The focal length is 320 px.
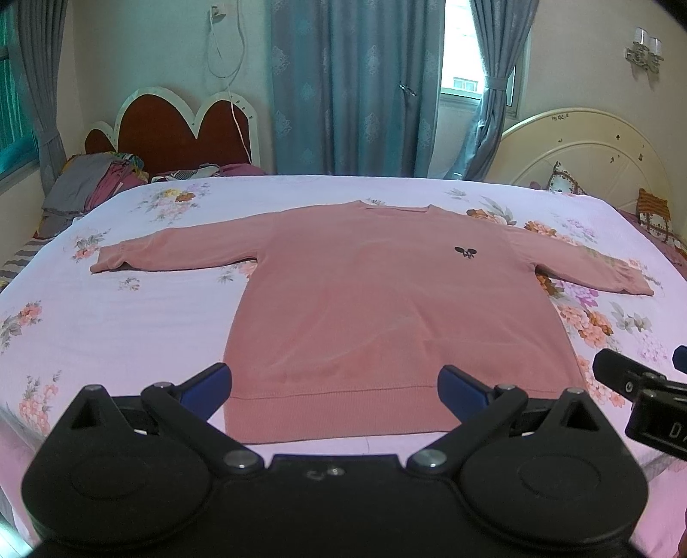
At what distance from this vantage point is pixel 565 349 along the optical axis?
0.38 m

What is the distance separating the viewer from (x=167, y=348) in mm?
385

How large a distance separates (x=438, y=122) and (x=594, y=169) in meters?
1.07

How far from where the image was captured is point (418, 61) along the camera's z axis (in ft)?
4.04

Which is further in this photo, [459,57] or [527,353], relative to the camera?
[459,57]

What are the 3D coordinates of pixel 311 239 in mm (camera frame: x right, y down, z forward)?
(-50, -96, 601)

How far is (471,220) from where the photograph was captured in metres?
0.68

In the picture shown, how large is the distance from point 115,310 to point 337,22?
5.079 feet

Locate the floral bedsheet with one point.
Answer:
(107, 326)

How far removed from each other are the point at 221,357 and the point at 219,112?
5.421ft

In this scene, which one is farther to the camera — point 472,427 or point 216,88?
point 216,88

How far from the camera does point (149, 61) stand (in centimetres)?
133.2

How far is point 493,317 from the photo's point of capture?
435 millimetres

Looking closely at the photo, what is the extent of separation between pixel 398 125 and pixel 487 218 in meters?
1.00

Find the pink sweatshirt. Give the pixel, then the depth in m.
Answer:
(386, 309), 0.448 m

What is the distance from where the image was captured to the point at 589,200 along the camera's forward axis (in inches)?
33.50

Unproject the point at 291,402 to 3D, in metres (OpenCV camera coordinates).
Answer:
(-0.050, 0.124, 0.335)

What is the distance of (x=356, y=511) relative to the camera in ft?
0.15

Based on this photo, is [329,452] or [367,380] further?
[367,380]
